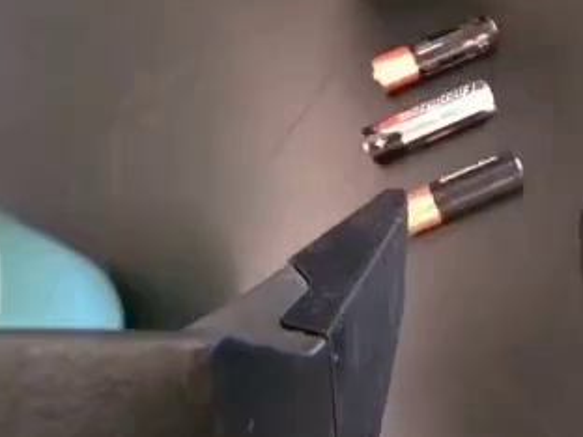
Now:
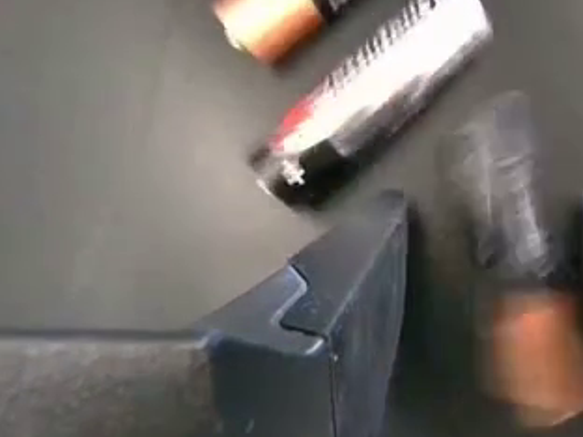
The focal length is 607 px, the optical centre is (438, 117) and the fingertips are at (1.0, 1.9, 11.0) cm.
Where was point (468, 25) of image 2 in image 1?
[483, 106]
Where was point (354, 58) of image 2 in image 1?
[426, 104]
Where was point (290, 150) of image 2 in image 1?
[382, 132]
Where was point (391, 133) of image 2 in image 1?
[428, 141]
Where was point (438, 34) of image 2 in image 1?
[467, 106]
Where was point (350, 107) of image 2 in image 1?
[416, 123]
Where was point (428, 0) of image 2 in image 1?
[468, 89]
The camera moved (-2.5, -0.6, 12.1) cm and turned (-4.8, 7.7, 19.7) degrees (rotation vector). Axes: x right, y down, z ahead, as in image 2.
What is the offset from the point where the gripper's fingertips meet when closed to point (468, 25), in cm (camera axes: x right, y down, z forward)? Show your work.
Same point in image 1: (483, 106)
Lens distortion: small
With the camera's turn undone = (483, 106) rotated by (4.8, -7.7, -19.7) degrees = (388, 55)
Shift in x = 388 − 468 = -80 px
Pixels from centre = 388 − 438 = -50 px
Depth = (focal length × move right − pixels from centre × move ahead) / shift = (607 × (-2.5) − (-50) × 12.1) / (-80) = (-1517.5 − (-605)) / (-80) = -912.5 / (-80) = 11.4 cm
Right of the camera = (x − centre x) × depth / focal length = (468 − 438) × 11.4 / 607 = 0.6 cm
Down from the camera = (y − centre y) × depth / focal length = (25 − 117) × 11.4 / 607 = -1.7 cm
From the fingertips = (right, down, depth) − fingertips = (0.6, -1.7, 11.4) − (1.0, 1.9, 11.0) = (-0.4, -3.6, 0.4) cm
Between the fingers? no
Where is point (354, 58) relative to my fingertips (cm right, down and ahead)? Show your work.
Same point in image 1: (426, 104)
Lens distortion: small
With the camera's turn undone = (426, 104) rotated by (4.8, -7.7, -19.7) degrees = (332, 72)
Shift in x = 332 − 354 = -22 px
Pixels from centre = 332 − 438 = -106 px
Depth = (focal length × move right − pixels from centre × move ahead) / shift = (607 × (-2.5) − (-106) × 12.1) / (-22) = (-1517.5 − (-1282.6)) / (-22) = -234.9 / (-22) = 10.7 cm
Right of the camera = (x − centre x) × depth / focal length = (354 − 438) × 10.7 / 607 = -1.5 cm
Down from the camera = (y − centre y) × depth / focal length = (58 − 117) × 10.7 / 607 = -1.0 cm
From the fingertips = (right, down, depth) − fingertips = (-1.5, -1.0, 10.7) − (1.0, 1.9, 11.0) = (-2.5, -2.9, -0.3) cm
Between the fingers? no
